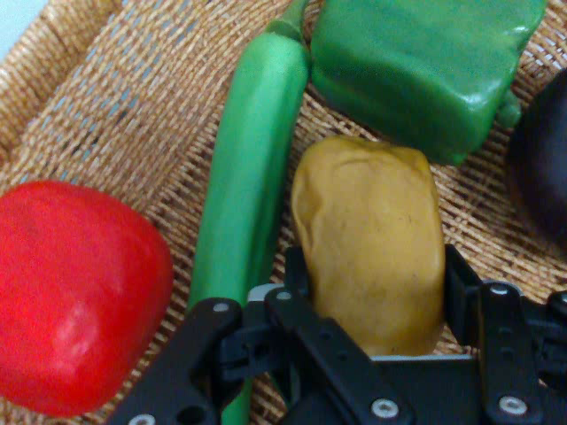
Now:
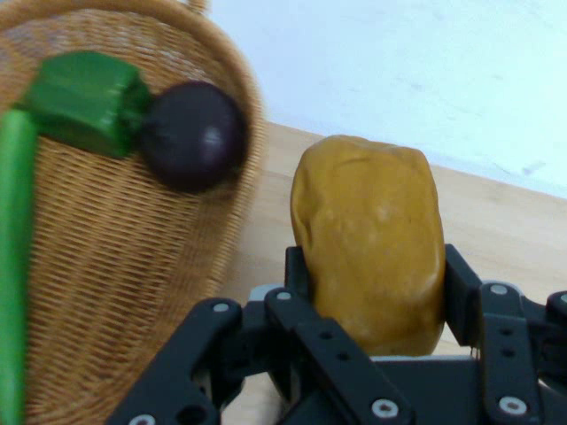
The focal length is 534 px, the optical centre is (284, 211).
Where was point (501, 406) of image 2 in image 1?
on the gripper
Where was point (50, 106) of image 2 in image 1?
[372, 47]
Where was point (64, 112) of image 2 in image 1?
[398, 65]
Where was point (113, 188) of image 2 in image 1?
hidden
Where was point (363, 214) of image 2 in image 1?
moved
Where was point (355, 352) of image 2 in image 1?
on the gripper
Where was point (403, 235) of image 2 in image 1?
moved
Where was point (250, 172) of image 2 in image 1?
out of view
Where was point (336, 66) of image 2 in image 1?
out of view
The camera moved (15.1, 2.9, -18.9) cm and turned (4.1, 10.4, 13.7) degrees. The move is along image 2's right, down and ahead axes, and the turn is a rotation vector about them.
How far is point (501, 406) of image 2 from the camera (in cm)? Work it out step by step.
In image 1: it moves with the camera, so can't triangulate
Depth by eye ≈ 9.3 cm
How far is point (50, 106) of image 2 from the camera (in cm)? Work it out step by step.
In image 1: (372, 47)
Lens distortion: small
With the camera's turn undone = (372, 47) rotated by (-4.1, -10.4, -13.7) degrees = (239, 84)
Shift in x = 239 - 50 = 189 px
Pixels from centre = 239 - 284 = -45 px
Depth = (focal length · move right - pixels from centre · move ahead) / shift = (534 · 15.1 - (-45) · (-18.9)) / 189 = (8063.4 - 850.5) / 189 = 7212.9 / 189 = 38.2 cm
